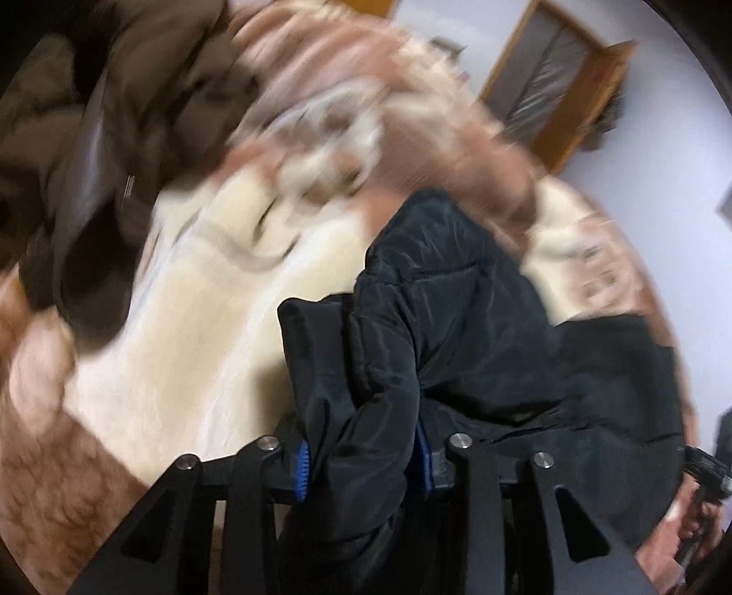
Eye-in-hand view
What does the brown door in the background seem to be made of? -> The brown door seems to be made of wood.
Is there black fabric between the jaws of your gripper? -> Yes, black fabric is between the jaws of my gripper.
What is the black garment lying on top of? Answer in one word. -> Blanket
need distance pixel (148, 266) to pixel (288, 166)
(Unit: cm) -> Approximately 16.1 cm
